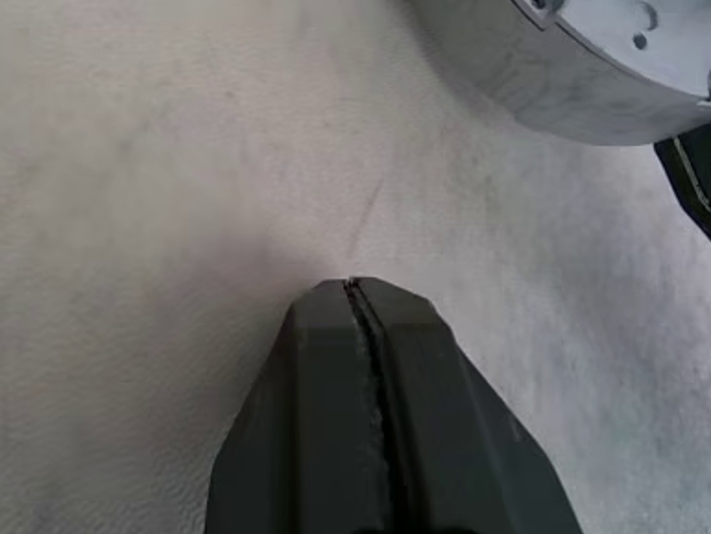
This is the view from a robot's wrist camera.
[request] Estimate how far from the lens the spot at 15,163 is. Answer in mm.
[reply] roughly 82 mm
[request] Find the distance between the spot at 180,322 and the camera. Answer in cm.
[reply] roughly 9.1 cm
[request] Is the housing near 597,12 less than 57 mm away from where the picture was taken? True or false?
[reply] false
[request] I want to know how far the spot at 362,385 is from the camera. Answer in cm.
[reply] roughly 7.0 cm
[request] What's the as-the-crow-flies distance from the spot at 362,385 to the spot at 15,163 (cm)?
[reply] roughly 4.9 cm
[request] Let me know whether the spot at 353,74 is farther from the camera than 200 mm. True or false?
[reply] false
